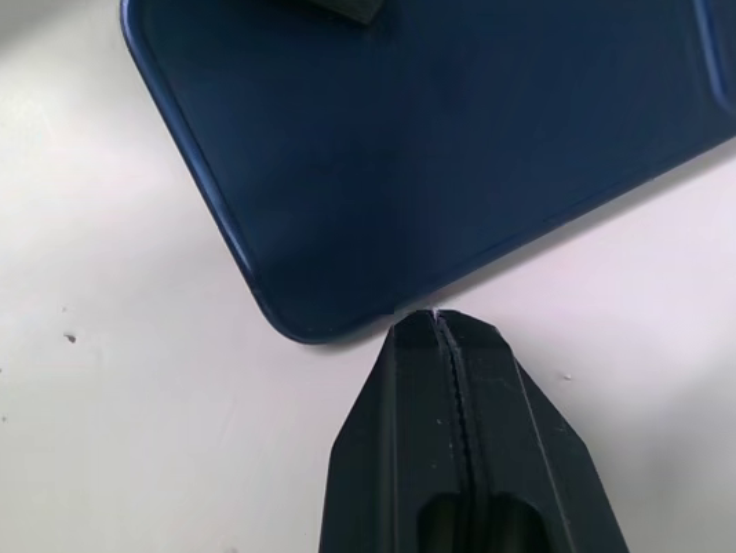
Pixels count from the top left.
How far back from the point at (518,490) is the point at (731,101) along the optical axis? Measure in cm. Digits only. 5.5
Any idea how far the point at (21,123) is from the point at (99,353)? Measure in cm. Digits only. 5.2
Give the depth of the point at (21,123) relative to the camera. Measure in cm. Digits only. 11.6
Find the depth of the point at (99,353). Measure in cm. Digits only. 10.9
